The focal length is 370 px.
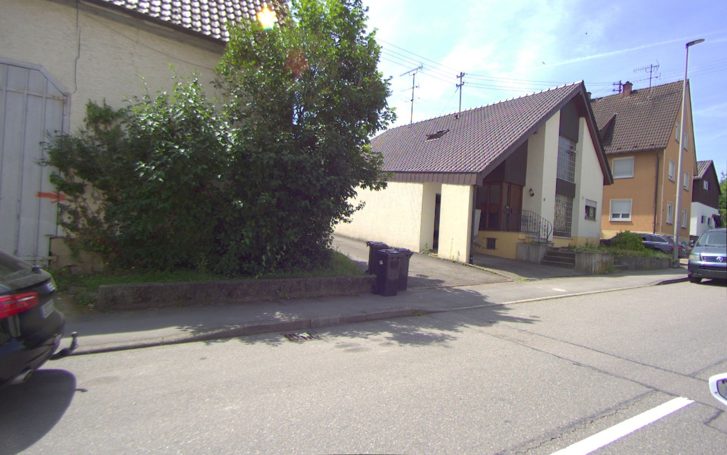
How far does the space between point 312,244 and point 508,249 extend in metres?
10.2

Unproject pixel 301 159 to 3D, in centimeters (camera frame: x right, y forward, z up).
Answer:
(-119, 687, 125)

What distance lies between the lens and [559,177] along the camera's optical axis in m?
18.1

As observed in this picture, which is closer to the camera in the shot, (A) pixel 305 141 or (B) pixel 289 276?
(B) pixel 289 276

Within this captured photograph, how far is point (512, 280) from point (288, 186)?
675 centimetres

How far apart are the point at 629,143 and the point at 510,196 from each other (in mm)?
14449

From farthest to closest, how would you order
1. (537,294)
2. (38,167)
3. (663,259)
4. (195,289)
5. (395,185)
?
(663,259), (395,185), (537,294), (38,167), (195,289)

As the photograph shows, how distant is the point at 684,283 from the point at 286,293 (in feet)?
42.3

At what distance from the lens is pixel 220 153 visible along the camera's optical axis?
21.4 ft

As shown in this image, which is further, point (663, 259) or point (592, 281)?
point (663, 259)

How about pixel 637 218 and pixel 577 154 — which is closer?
pixel 577 154

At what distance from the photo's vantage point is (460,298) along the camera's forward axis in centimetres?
819

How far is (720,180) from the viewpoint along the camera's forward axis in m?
42.1

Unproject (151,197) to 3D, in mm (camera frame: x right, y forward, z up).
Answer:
(-3684, 6388, 537)

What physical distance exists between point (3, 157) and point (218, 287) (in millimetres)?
4362

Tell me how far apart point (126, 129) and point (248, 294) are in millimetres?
3373

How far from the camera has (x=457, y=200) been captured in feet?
42.8

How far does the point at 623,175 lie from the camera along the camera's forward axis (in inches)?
990

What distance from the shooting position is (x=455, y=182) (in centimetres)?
1322

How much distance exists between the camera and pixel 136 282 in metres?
6.02

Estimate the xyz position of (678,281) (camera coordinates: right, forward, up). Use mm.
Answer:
(10459, 12493, -1656)

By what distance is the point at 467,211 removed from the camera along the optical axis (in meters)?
12.8

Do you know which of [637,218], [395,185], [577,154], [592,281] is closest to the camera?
[592,281]
